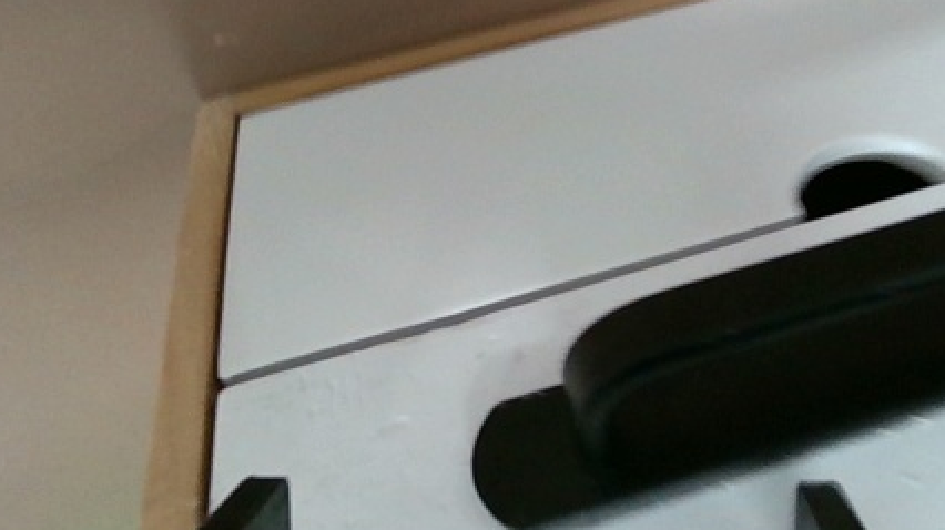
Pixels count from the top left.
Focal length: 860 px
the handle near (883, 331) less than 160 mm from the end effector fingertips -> Yep.
